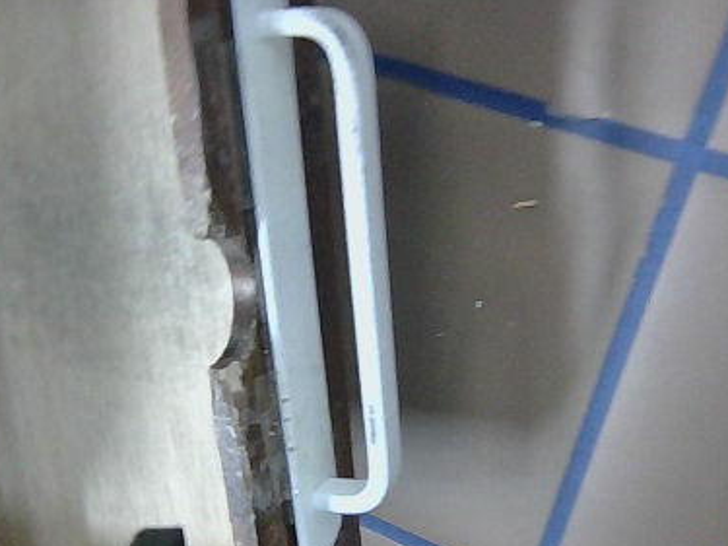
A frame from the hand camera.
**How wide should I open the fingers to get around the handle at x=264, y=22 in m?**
0.039 m.

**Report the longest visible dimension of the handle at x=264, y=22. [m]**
0.161 m.

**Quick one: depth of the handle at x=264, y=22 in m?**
0.262 m.

